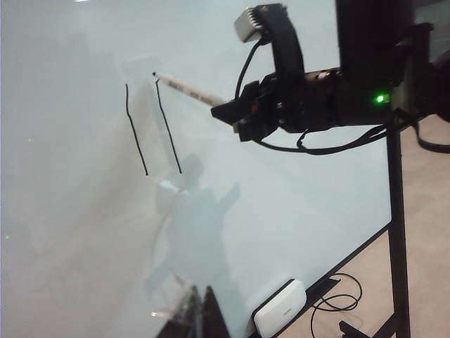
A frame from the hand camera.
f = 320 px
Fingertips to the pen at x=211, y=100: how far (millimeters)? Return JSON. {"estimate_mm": 333}
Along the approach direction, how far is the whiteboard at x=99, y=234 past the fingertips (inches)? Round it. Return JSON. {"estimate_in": 11}
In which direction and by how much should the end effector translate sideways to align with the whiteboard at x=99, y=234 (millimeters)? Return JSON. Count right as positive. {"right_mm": -173}
